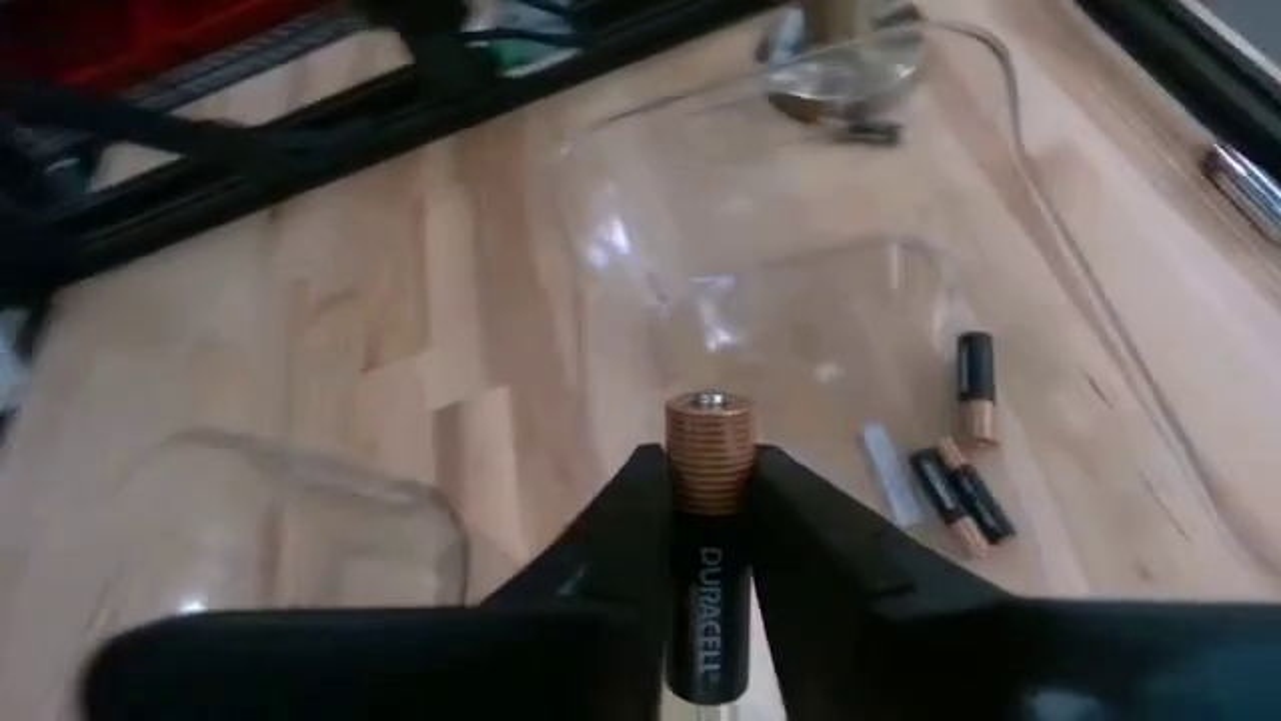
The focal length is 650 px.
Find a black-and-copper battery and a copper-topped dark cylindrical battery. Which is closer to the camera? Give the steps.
Black-and-copper battery: pixel (975, 353), depth: about 27.8 cm
Copper-topped dark cylindrical battery: pixel (709, 417), depth: about 9.4 cm
Compare the depths: 9.4 < 27.8
Closer to the camera: copper-topped dark cylindrical battery
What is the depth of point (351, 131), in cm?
47.7
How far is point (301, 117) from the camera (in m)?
0.50
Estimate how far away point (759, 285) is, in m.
0.34
